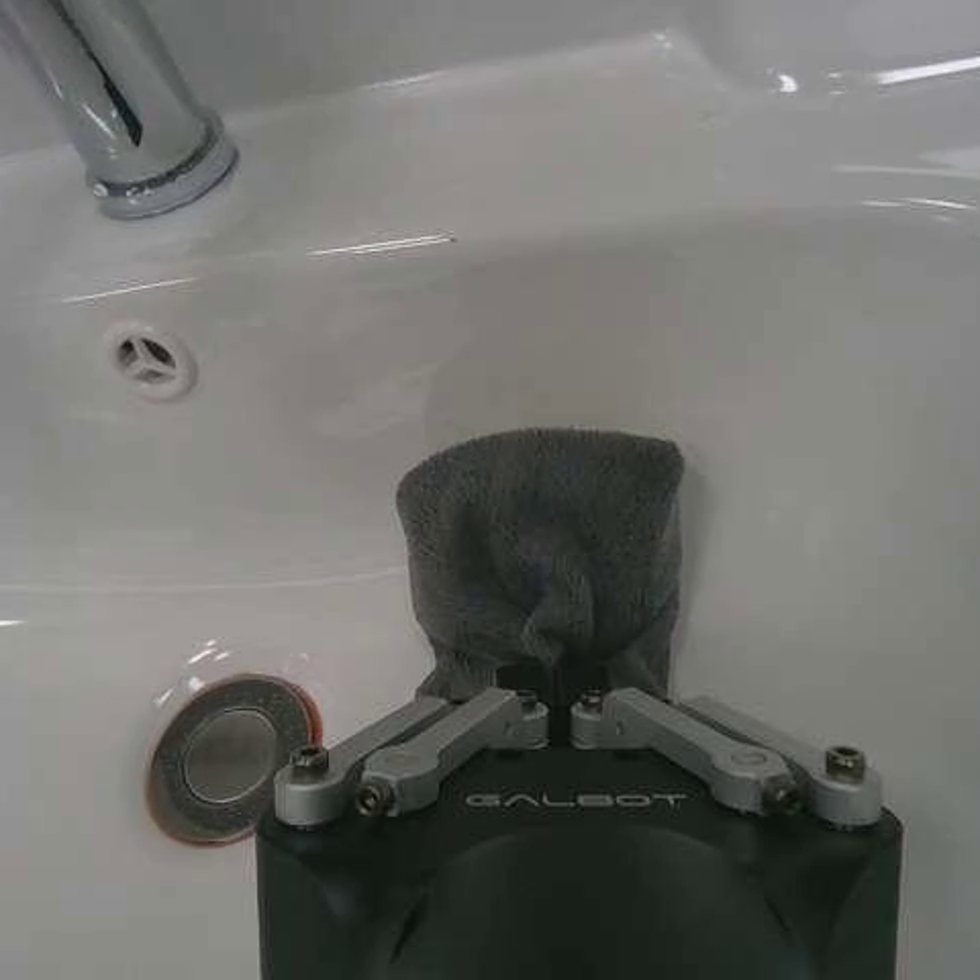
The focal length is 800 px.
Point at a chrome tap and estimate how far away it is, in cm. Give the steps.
Location: (154, 148)
Edge pixels: (57, 116), (165, 49)
Size in pixels = √((165 - 57)² + (116 - 49)²) = 127 px
Real size ≈ 3.8 cm
Depth = focal length × real size / size in pixels = 800 × 3.8 / 127 = 23.9 cm
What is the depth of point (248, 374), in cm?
24.5
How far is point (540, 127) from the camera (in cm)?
24.1
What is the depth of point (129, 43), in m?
0.229
